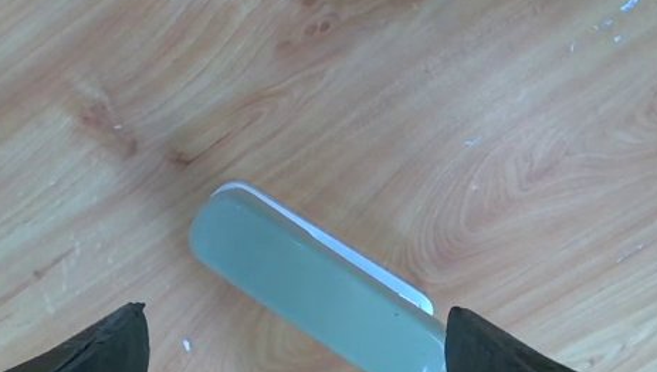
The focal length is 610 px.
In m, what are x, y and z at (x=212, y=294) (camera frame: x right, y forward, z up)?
(-0.049, 0.254, -0.046)

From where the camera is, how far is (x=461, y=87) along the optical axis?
0.820 feet

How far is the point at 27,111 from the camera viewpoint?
0.234 m

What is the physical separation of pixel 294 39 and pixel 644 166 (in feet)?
0.508

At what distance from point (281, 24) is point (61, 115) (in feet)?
0.301

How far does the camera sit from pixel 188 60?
0.779ft

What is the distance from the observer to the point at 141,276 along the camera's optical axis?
0.250 metres

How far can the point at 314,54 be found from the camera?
24.2 centimetres

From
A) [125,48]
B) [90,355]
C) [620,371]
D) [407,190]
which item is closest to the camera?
[90,355]

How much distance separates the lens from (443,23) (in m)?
0.245

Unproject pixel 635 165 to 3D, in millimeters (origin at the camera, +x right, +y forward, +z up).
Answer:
(128, 263, 8)

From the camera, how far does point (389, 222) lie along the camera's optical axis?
0.257 m

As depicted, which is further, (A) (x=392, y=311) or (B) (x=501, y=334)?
(A) (x=392, y=311)

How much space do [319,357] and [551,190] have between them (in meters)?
0.121

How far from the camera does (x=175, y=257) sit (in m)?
0.250

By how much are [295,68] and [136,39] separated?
6.1 centimetres

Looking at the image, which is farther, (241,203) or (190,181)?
(190,181)

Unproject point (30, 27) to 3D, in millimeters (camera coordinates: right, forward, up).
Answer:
(-111, 229, 59)

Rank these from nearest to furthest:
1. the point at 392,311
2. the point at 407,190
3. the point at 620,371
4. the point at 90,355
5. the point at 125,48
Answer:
the point at 90,355 → the point at 392,311 → the point at 125,48 → the point at 407,190 → the point at 620,371

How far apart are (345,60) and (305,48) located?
16 mm

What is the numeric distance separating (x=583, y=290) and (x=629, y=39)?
0.345 feet

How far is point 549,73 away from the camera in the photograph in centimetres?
25.2

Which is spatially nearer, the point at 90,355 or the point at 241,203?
the point at 90,355
